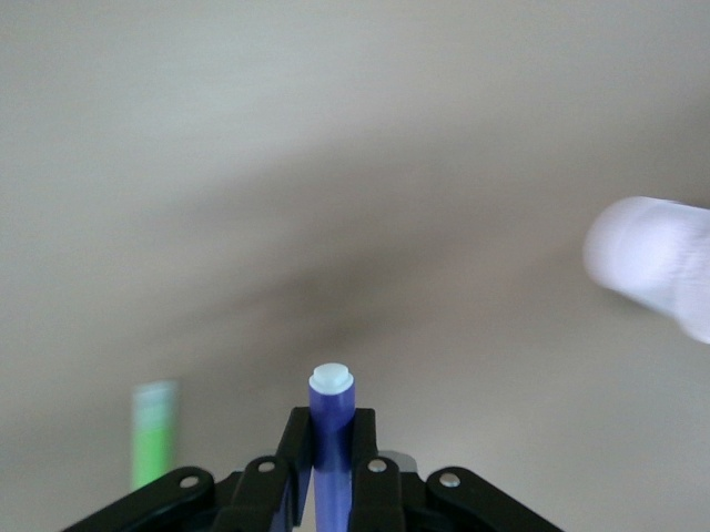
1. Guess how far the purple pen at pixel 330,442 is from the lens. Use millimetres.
149
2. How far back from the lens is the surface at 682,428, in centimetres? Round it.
43
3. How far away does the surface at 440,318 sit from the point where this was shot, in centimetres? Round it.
35
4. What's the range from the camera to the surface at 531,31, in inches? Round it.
11
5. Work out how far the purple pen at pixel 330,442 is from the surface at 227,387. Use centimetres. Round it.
21
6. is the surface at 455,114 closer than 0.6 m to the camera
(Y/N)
Y
